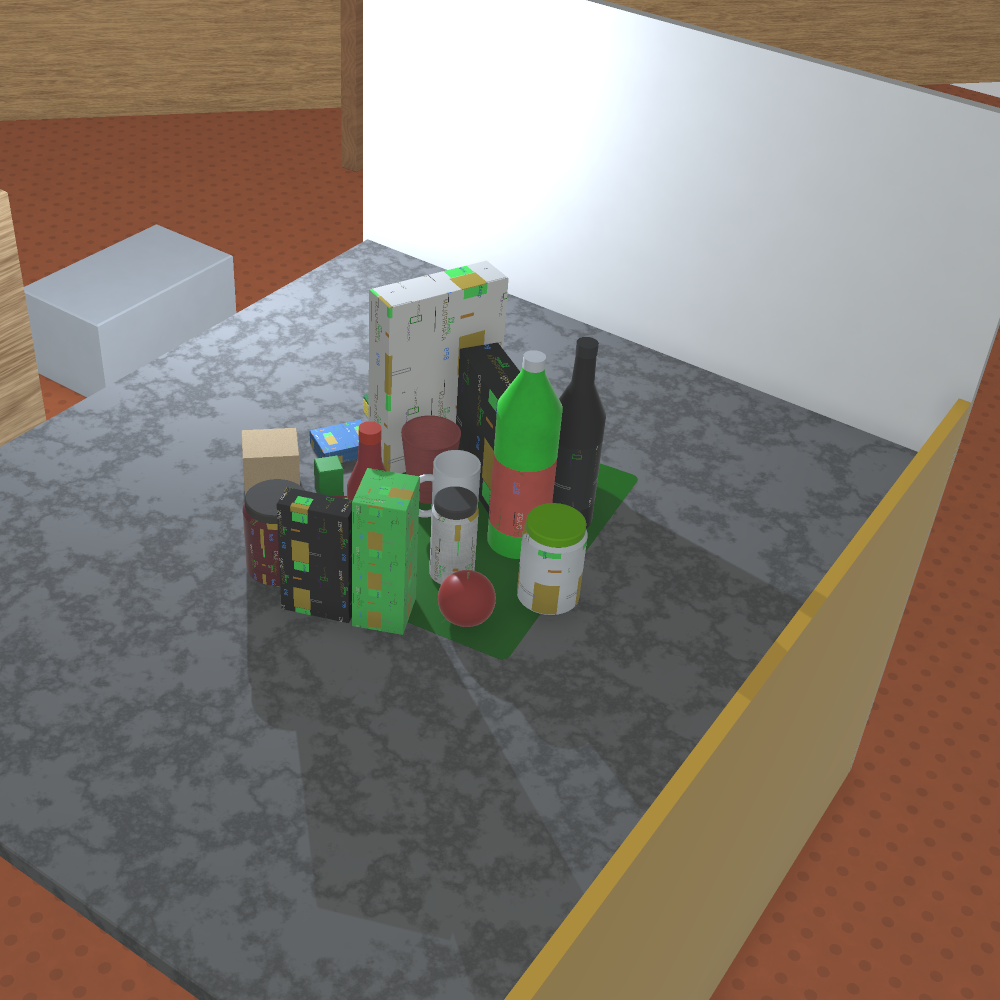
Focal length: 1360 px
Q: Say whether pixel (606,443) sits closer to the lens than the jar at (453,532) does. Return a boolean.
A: False
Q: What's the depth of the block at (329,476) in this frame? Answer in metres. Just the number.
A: 1.98
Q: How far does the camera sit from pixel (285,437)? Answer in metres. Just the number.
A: 1.99
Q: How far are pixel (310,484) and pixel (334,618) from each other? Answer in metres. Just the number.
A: 0.30
